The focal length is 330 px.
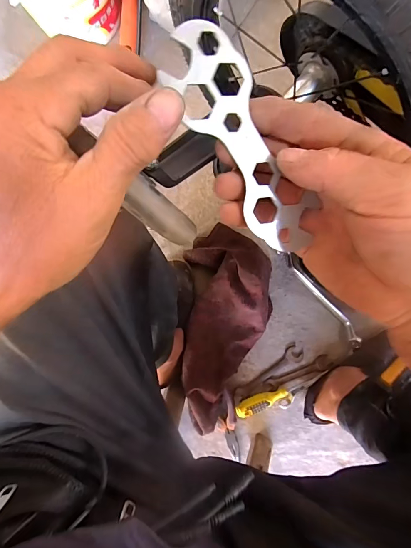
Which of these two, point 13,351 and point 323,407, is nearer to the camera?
point 13,351

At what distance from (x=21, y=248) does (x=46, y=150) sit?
0.128 ft

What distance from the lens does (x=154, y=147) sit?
14.2cm

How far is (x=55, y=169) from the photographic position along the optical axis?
127mm

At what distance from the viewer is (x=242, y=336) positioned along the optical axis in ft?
2.16

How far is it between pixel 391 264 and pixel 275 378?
0.58 metres

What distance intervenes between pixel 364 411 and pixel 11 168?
50.1cm

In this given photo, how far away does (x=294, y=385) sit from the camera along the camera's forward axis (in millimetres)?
674

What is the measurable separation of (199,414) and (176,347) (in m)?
0.14

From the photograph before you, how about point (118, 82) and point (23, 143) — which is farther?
point (118, 82)

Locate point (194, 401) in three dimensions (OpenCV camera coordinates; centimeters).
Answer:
(-2.2, 24.3, 63.5)

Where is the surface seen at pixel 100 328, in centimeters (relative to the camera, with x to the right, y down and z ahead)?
(-10.5, 5.4, 33.1)

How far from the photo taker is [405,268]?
0.495 ft

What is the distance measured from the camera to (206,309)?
65.9 centimetres

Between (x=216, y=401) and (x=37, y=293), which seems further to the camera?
(x=216, y=401)

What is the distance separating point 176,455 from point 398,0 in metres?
0.40

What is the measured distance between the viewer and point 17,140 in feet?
0.40

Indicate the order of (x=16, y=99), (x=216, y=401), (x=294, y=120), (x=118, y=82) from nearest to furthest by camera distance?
1. (x=16, y=99)
2. (x=118, y=82)
3. (x=294, y=120)
4. (x=216, y=401)

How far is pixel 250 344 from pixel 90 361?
39.6 centimetres

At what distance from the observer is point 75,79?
0.13m

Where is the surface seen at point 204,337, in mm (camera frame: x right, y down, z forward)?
(-3, 123, 644)

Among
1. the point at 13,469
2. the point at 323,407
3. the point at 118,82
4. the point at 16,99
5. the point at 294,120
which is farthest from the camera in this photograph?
the point at 323,407

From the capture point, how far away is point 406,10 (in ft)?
0.58
